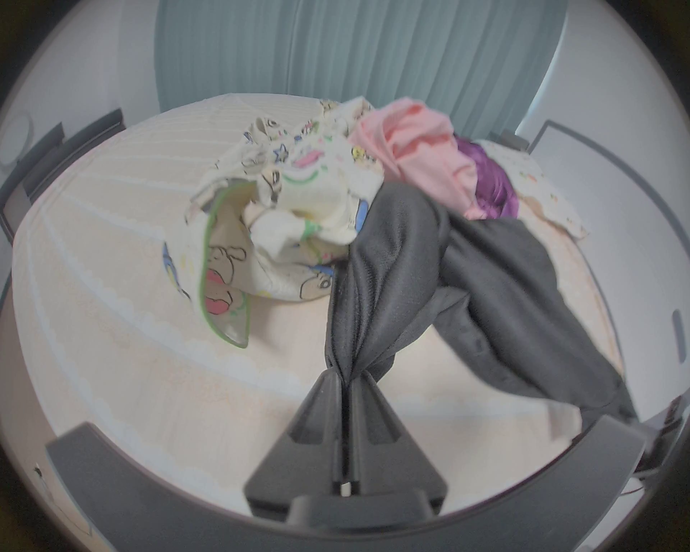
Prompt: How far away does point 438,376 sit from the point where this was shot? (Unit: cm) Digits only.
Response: 11.6

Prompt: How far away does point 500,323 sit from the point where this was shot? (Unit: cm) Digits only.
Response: 11.0

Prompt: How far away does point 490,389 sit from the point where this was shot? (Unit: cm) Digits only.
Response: 11.4

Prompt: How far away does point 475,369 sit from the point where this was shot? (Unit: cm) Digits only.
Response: 12.0

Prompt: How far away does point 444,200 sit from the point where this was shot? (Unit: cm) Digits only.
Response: 16.1

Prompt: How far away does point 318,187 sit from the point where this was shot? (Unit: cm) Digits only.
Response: 9.5

